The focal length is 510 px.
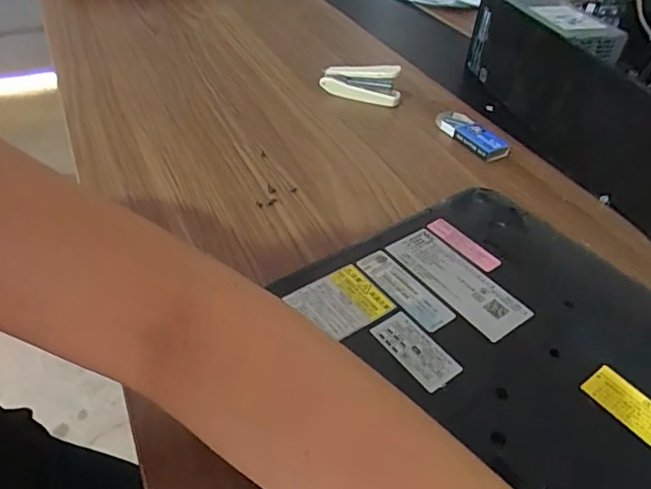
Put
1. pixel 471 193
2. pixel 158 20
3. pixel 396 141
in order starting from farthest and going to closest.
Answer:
pixel 158 20
pixel 396 141
pixel 471 193

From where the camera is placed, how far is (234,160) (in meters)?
0.49

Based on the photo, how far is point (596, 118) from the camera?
0.57m

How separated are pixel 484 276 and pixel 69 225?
246 millimetres

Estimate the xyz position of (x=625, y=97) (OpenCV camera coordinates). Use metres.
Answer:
(0.313, -0.154, 0.530)

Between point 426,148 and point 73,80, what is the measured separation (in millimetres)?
407

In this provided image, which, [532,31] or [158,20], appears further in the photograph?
[158,20]

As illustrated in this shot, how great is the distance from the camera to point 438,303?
0.31 m

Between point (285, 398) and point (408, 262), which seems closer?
point (285, 398)

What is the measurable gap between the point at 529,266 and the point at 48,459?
411mm

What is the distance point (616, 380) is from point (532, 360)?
4.5cm

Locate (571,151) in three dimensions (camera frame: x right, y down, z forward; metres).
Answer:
(0.296, -0.111, 0.610)

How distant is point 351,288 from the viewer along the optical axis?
1.041 feet

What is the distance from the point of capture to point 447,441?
7.24 inches

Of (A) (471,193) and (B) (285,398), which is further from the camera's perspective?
(A) (471,193)

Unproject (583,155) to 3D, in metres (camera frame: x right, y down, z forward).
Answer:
(0.306, -0.106, 0.602)

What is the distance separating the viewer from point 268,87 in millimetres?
610

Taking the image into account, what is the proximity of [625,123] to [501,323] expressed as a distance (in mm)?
375

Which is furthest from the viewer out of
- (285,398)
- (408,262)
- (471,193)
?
(471,193)

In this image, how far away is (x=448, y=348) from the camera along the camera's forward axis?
0.946 feet

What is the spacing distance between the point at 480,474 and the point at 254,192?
32.4cm

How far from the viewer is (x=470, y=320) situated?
0.30 metres

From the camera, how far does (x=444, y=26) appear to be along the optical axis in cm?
88.4
